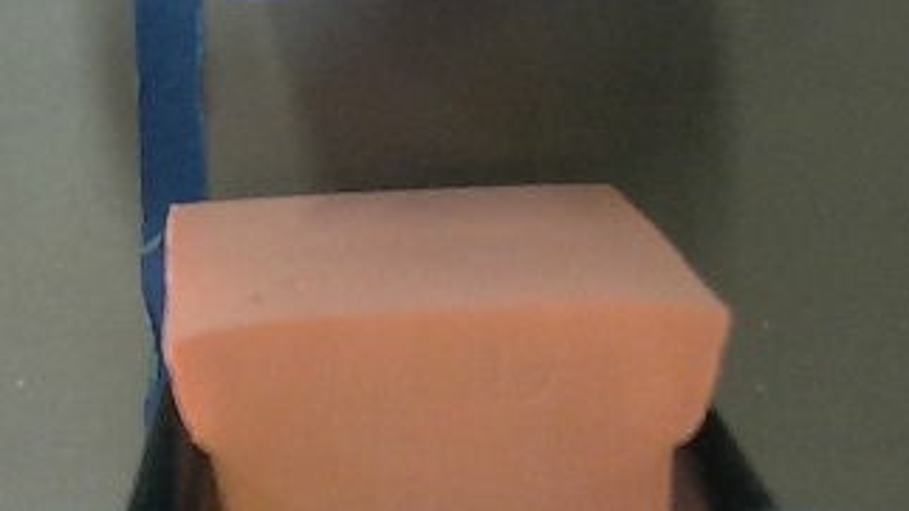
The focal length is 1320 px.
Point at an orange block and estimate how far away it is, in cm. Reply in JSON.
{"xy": [444, 388], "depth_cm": 13.7}
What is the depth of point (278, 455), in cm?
13.7
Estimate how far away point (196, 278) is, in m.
0.147
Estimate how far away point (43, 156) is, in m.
0.199
